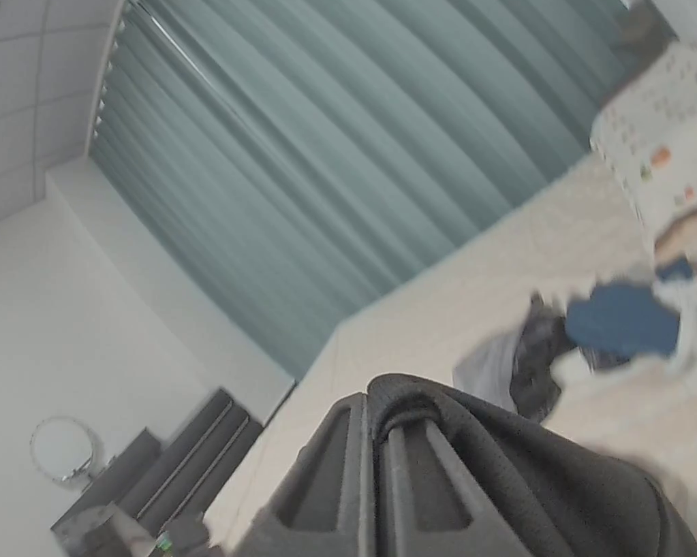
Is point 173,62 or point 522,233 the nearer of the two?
point 522,233

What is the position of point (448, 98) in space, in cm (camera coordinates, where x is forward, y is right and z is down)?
(134.0, 43.1, -76.0)

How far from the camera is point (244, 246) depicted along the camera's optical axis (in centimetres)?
241.2

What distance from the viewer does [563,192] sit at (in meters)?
0.98

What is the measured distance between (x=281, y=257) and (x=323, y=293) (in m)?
0.36

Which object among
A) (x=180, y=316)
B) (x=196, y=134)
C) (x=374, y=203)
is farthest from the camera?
(x=180, y=316)

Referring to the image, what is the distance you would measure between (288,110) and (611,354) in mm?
1732

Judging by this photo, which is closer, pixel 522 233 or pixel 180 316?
pixel 522 233

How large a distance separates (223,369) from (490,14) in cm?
300.1

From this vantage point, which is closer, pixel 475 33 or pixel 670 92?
pixel 670 92

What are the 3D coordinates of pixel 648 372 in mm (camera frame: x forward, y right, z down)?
(396, 413, 149)

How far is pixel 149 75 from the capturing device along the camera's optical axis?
6.373 feet

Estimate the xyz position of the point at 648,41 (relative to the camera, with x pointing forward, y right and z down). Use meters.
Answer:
(0.756, 1.007, -0.744)

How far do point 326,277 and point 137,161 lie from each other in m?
1.81

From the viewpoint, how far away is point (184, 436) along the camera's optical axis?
2.47 meters

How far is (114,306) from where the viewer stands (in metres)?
2.79

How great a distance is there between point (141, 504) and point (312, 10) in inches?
124.06

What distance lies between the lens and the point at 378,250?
76.61 inches

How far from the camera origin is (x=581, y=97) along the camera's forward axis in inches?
43.76

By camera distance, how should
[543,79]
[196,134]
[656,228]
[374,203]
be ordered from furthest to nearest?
1. [196,134]
2. [374,203]
3. [543,79]
4. [656,228]

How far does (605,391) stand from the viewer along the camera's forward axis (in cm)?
44.2

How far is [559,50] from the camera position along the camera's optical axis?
104.7cm

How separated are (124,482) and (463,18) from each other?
3.30 meters
